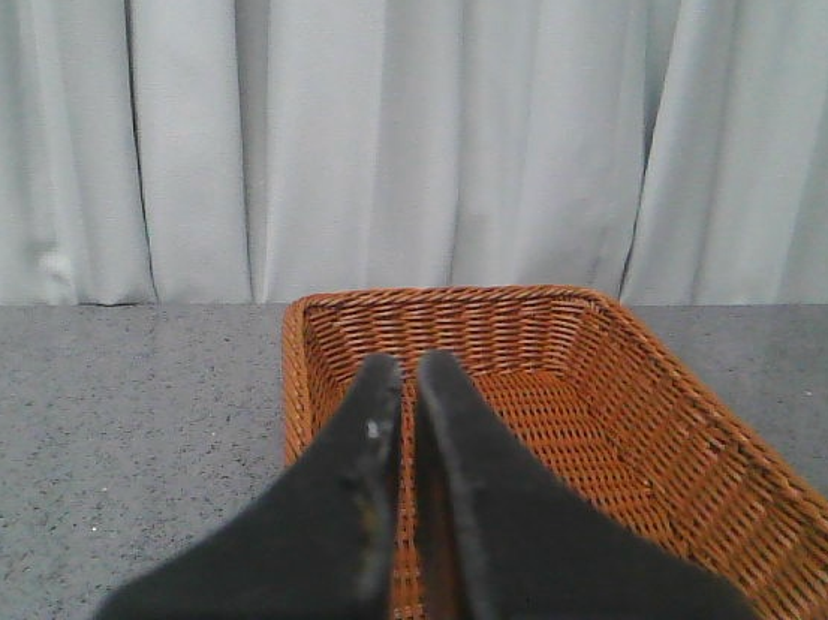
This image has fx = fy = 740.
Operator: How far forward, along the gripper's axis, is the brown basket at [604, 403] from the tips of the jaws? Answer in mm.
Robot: Close to 322 mm.
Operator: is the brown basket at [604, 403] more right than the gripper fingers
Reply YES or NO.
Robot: YES.
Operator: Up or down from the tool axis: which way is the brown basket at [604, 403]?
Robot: Shift down.
